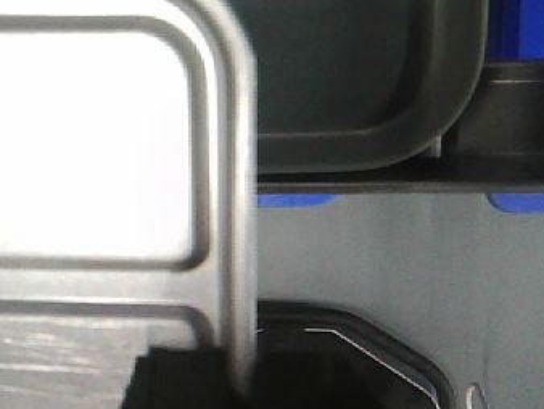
(1) Pixel [420, 335] or pixel [345, 29]: which one is nearer the camera? Reply in plain English.
Solution: Pixel [345, 29], it seems.
(2) Pixel [350, 367] and pixel [192, 258]: which is further from the camera? Reply in plain English.
Solution: Pixel [192, 258] is deeper.
(3) From this vantage point, how far off is pixel [132, 107], in meters? Reply in plain English.
Solution: 0.127 m, roughly.
(4) Tell me the distance between the camera and pixel [247, 192]. Report lengths in meters. Reply in plain English.
Solution: Close to 0.126 m.
